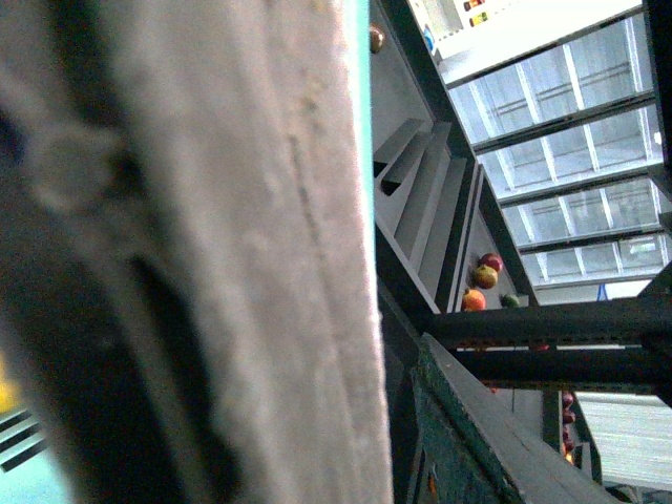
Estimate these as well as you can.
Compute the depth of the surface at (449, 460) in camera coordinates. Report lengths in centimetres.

8.1 cm.

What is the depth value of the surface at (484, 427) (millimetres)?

69 mm.

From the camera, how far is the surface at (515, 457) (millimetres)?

64 mm.

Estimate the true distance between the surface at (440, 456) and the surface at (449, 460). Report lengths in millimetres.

6 mm.

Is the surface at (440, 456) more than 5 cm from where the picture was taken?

Yes.

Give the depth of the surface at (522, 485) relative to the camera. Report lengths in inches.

2.4 in.

